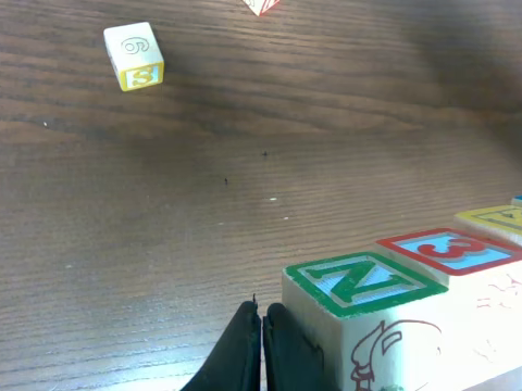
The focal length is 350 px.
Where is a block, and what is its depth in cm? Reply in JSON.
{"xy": [135, 54], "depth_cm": 22.9}
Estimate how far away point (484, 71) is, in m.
0.37
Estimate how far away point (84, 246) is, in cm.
22.6
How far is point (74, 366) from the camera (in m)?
0.21
